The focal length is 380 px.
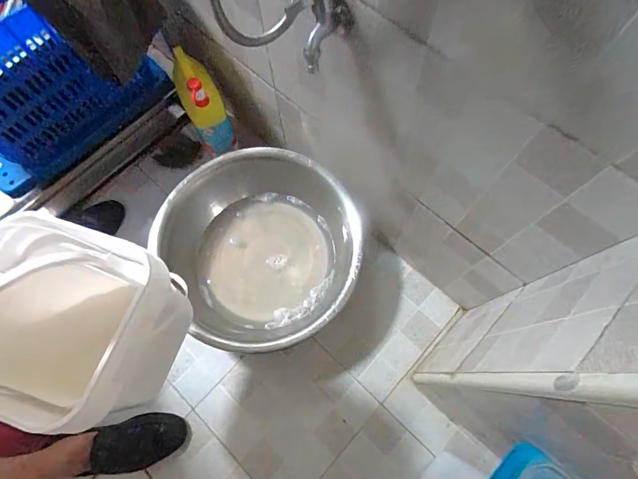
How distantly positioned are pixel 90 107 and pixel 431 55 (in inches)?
29.44

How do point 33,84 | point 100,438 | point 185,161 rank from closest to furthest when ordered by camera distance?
point 33,84 < point 100,438 < point 185,161

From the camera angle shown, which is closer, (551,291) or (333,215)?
(551,291)

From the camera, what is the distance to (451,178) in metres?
0.572

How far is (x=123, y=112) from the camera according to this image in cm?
94.7

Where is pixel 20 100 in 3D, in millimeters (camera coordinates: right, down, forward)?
(-568, -264, 716)

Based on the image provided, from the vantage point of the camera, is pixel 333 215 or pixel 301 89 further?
pixel 333 215

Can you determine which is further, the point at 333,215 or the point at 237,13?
the point at 333,215

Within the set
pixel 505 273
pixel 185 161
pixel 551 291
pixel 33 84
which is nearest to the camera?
pixel 551 291

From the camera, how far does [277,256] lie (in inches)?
36.65

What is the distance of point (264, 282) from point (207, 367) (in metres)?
0.233

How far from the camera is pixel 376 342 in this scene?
0.884 metres

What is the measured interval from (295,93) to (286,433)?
716 mm

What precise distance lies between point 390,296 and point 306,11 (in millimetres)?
650

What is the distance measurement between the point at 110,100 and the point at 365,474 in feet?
3.306

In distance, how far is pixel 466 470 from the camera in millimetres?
754

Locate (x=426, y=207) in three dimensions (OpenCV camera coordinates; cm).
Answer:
(19.3, -5.7, 67.2)

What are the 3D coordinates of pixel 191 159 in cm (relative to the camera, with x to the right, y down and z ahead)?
(-35.3, -22.2, 104.1)

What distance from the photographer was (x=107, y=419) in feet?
2.656

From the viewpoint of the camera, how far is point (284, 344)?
748 mm

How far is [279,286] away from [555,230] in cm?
59.8

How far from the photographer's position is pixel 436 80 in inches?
21.48

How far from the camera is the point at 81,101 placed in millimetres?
815
